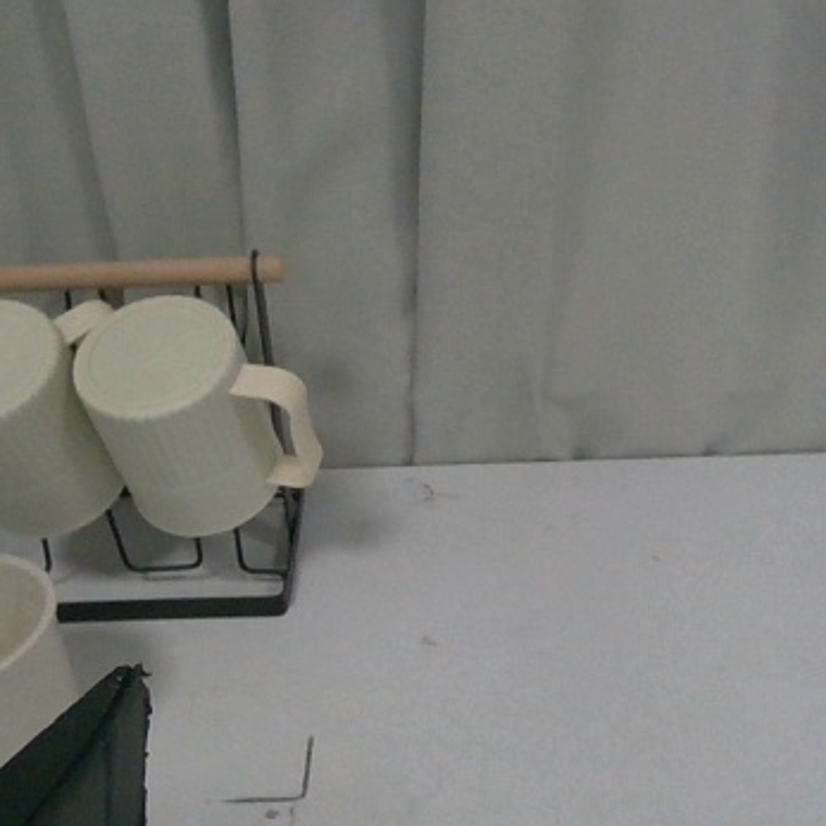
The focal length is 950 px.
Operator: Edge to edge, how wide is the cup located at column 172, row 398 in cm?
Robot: 8.3 centimeters
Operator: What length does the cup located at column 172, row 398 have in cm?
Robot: It's 11.6 centimeters long.
